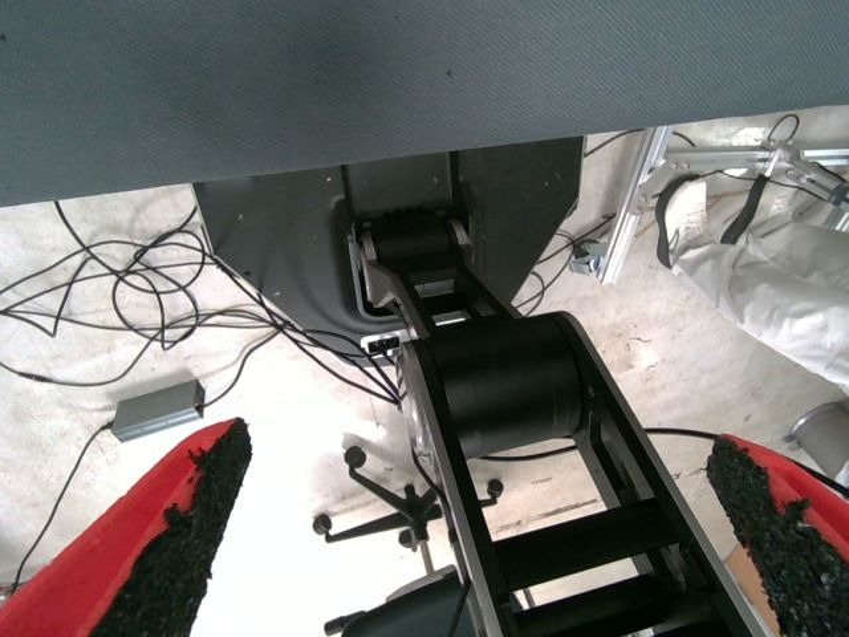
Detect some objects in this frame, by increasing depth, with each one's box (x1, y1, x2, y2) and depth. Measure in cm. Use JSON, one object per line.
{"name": "aluminum frame", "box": [598, 126, 849, 285], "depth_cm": 106.0}
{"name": "grey power adapter", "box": [111, 380, 206, 442], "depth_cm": 126.0}
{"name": "black office chair", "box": [313, 446, 504, 551], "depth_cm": 173.2}

